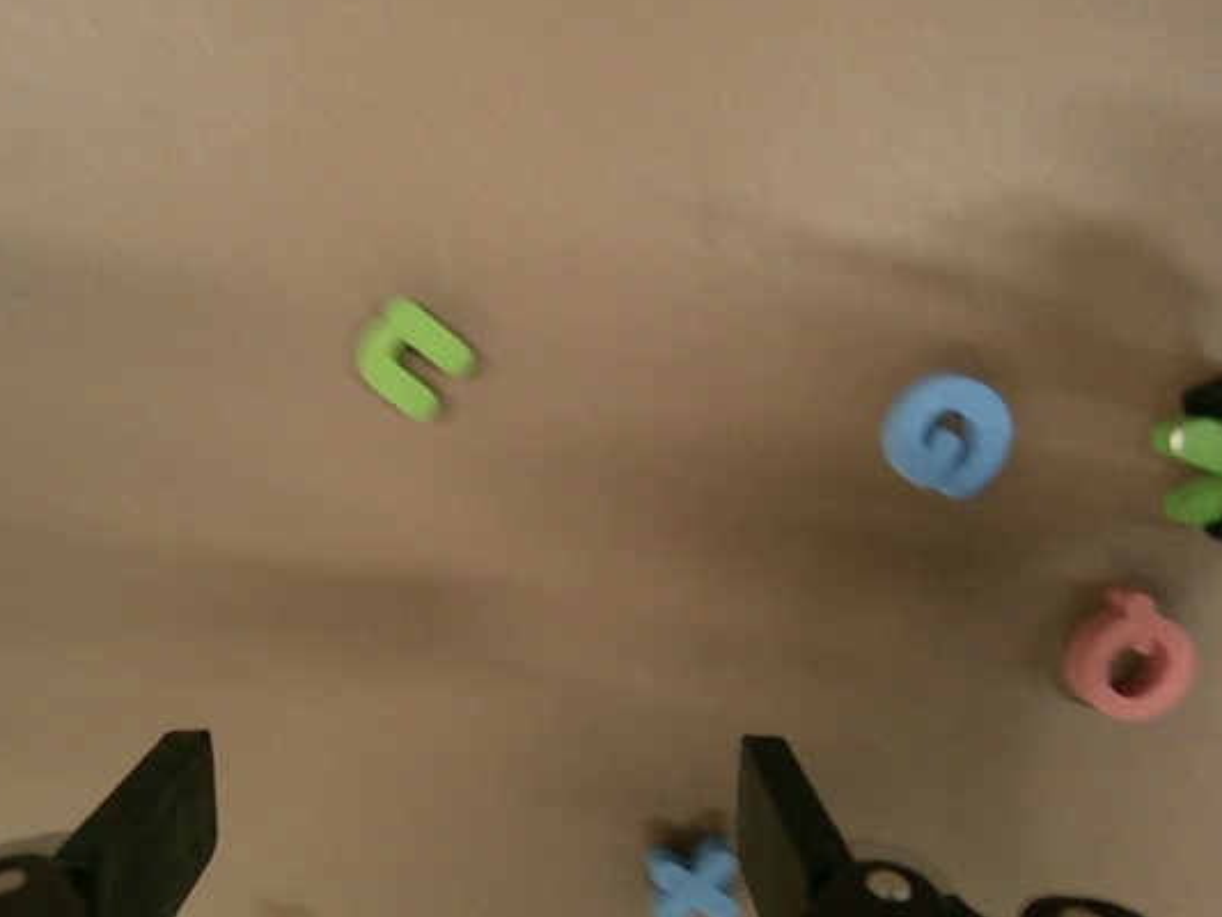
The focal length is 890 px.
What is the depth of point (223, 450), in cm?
22.9
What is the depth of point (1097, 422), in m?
0.241
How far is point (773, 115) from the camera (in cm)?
22.0
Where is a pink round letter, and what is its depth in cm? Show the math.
Pixel: (1126, 654)
Edges: (1085, 622), (1176, 702)
Apparent size = √((1176 − 1085)² + (702 − 622)²) = 121 px
Actual size ≈ 3.5 cm
Depth = focal length × actual size / apparent size = 890 × 3.5 / 121 = 25.7 cm
